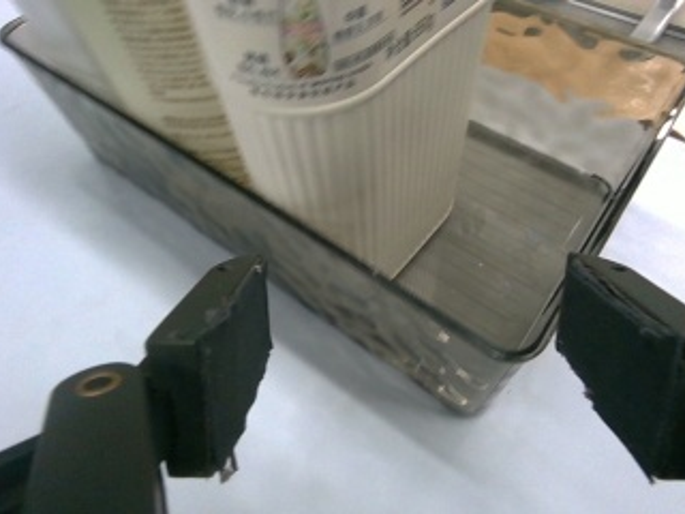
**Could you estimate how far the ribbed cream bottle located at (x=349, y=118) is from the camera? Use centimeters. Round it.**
About 12 cm from the camera.

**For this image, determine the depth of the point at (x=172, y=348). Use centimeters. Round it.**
The point at (x=172, y=348) sits about 7 cm away.

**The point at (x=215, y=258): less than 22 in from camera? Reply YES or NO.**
YES.

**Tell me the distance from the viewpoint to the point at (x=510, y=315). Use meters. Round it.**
The depth is 0.21 m.

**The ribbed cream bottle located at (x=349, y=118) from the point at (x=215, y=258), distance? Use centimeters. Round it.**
Just about 14 cm.

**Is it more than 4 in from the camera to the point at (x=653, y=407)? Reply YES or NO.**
NO.

